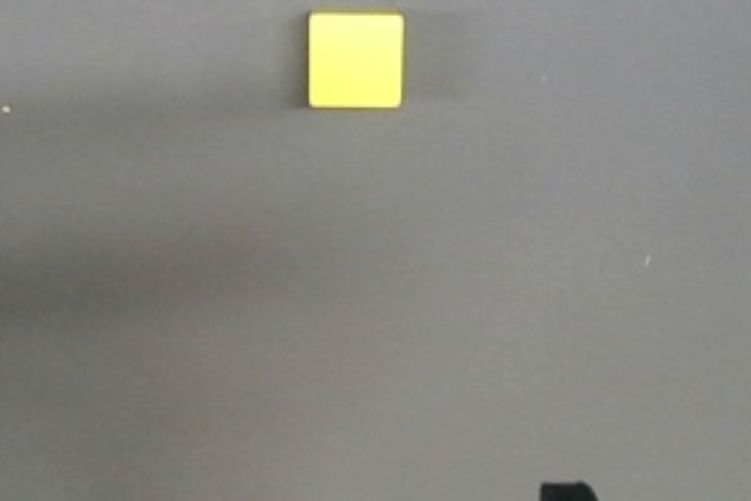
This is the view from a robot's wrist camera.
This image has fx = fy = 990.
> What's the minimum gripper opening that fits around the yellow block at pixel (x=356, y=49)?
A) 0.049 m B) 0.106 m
A
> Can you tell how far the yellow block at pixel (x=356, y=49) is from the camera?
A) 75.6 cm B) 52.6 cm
B
